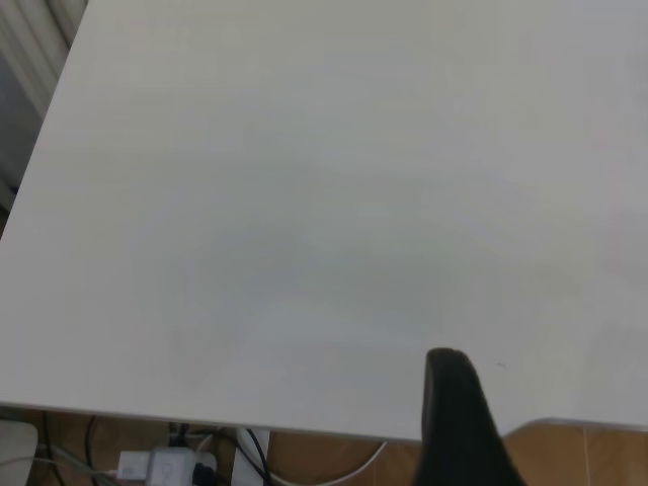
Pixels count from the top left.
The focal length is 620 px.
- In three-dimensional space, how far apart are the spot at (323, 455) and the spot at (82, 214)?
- It's about 1.063 meters.
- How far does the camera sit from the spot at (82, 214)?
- 0.538 meters or so.
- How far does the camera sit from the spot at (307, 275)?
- Roughly 0.511 meters from the viewpoint.
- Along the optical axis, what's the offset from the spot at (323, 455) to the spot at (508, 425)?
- Close to -0.995 meters.
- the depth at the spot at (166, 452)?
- I'd estimate 1.355 meters.
